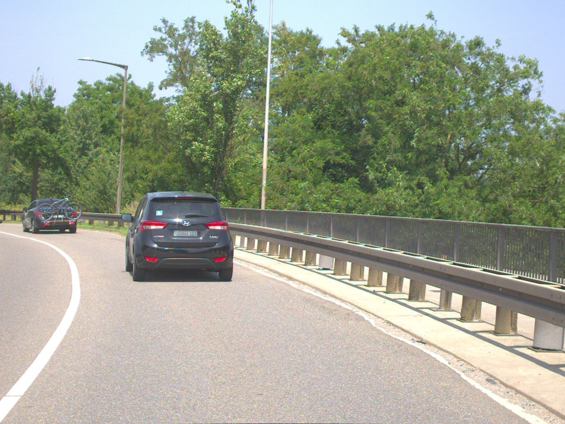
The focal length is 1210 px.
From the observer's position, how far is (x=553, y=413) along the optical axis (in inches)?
335

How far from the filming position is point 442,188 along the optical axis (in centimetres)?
4148

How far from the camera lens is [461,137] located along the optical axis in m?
46.9

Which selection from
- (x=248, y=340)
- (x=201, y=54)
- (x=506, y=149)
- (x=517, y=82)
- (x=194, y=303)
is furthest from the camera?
(x=201, y=54)

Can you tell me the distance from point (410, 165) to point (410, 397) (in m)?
40.0

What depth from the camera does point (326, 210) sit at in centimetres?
4117

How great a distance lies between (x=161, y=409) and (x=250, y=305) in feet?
27.2

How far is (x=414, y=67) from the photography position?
43.0 meters

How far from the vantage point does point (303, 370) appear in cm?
1062

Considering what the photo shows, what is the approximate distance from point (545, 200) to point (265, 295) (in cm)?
2741

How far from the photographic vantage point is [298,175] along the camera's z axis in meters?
42.4

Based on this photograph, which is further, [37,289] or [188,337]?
[37,289]

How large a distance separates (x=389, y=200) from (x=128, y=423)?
32.6 metres

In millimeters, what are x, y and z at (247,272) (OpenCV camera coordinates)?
(-691, 1167, 23639)

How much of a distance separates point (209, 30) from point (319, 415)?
4768cm

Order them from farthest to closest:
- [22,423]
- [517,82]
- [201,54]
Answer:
[201,54], [517,82], [22,423]

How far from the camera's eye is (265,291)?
1937 cm

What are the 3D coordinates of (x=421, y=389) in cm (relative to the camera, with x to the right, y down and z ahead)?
(111, 141, 966)

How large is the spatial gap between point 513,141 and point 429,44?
15.1 ft

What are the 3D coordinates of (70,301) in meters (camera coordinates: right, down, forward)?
(-3.03, 1.27, 17.23)

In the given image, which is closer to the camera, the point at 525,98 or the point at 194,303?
the point at 194,303

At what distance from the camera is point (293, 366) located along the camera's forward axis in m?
10.8

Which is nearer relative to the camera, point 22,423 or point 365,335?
point 22,423
